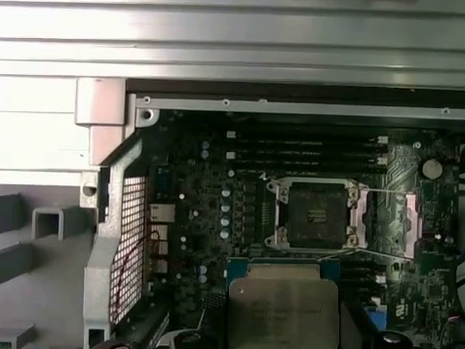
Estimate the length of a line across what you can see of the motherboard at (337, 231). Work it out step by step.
Real size ~ 30.2 cm
Endpoints: (150, 215), (456, 242)
Size in the image = sqrt((456 - 150)**2 + (242 - 215)**2) = 307 px
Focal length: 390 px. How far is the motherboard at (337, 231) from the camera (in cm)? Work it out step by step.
Depth = focal length * real size / size in the image = 390 * 30.2 / 307 = 38.4 cm
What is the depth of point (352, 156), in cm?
38.7
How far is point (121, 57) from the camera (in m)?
0.42
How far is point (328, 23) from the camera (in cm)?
41.7
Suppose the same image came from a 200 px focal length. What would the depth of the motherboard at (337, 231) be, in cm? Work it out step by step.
Depth = focal length * real size / size in the image = 200 * 30.2 / 307 = 19.7 cm
